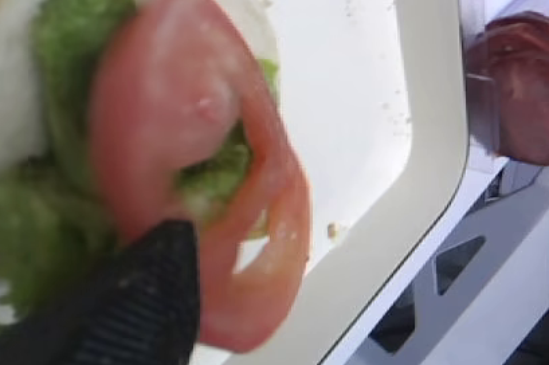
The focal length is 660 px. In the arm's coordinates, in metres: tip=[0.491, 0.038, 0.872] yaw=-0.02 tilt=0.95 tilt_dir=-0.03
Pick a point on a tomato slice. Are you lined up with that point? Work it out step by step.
Tomato slice: pixel (185, 132)
Where the gripper would land, going straight down: (198, 193)
Offset right in the image ≈ -0.001 m
Offset up in the image ≈ 0.016 m
Image right, in the arm's axes = (cos(yaw), sin(yaw)) = (cos(-0.02), sin(-0.02)) = (1.000, -0.020)
Image up, in the arm's axes = (-sin(yaw), cos(yaw)) = (0.020, 1.000)
Move = offset right × image right + offset up × image up = -0.001 × (1.000, -0.020) + 0.016 × (0.020, 1.000) = (-0.001, 0.016) m
Goal = tip + move = (0.491, 0.038) + (-0.001, 0.016) = (0.490, 0.054) m
Length of the move = √((-0.001)² + 0.016²) = 0.016 m
Lined up (within 0.02 m)? 0.016 < 0.02, so yes
